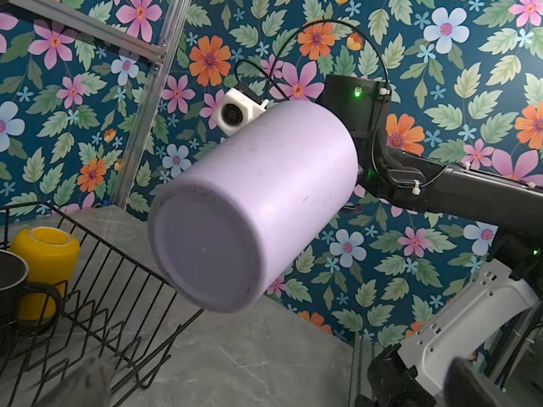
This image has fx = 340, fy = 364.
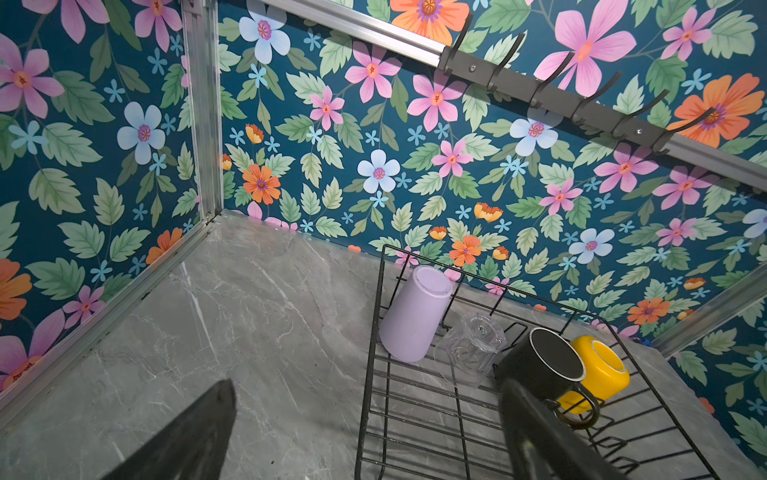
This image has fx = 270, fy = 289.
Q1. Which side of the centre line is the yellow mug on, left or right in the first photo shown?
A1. left

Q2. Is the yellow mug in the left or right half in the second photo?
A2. right

